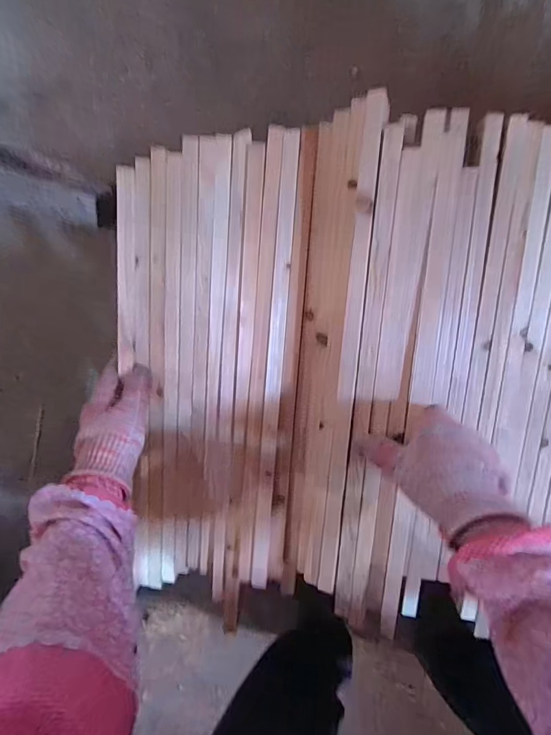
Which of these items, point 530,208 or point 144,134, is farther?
point 144,134

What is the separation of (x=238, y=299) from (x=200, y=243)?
0.071 m

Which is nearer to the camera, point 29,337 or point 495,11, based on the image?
point 495,11

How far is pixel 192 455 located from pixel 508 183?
43.7 cm

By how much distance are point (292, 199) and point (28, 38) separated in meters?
0.497

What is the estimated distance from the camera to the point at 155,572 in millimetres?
523

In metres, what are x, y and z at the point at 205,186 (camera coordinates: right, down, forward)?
(-0.072, -0.186, 0.433)

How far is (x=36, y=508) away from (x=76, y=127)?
0.522 metres

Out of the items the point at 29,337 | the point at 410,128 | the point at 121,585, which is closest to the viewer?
the point at 121,585

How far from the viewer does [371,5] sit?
546mm

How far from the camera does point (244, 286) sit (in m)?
0.446

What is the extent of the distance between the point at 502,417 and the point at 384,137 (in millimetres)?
306

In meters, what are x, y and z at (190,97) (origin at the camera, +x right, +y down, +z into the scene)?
(-0.119, -0.379, 0.590)

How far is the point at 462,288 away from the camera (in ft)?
1.409

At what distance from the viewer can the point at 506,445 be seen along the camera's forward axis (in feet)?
1.479

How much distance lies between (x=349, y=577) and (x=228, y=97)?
0.635m

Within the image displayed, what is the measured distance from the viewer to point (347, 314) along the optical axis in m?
0.411

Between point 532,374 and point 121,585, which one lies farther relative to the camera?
point 532,374

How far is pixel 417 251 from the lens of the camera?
38.9 cm

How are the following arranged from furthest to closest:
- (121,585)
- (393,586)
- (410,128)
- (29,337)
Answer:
(29,337) > (393,586) > (410,128) > (121,585)

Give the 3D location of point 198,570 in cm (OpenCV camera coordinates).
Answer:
(-9.4, 24.9, 51.4)

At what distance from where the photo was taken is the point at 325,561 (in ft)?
1.503

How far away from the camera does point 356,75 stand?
22.25 inches
